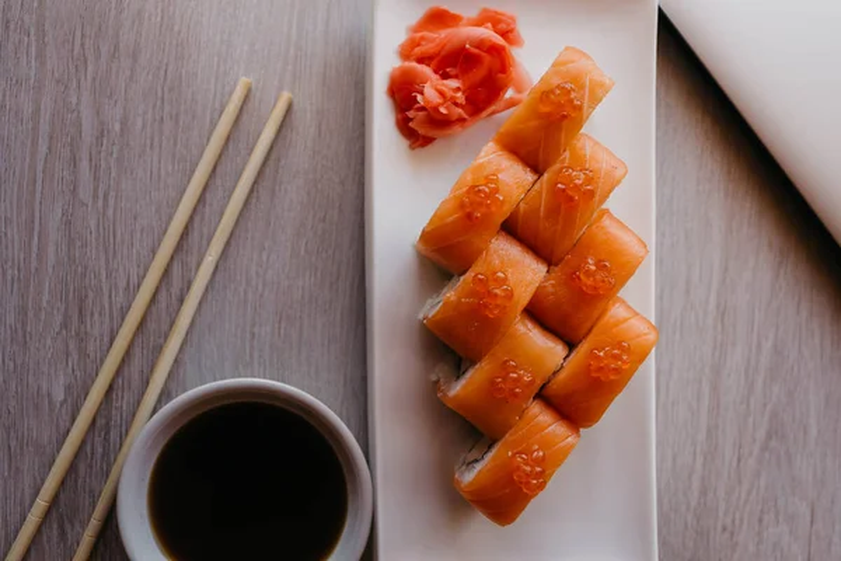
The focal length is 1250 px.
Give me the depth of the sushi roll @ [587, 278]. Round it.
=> Its depth is about 42 cm.
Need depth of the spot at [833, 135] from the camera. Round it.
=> 46 cm or so.
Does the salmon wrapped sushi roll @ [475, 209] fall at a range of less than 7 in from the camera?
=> no
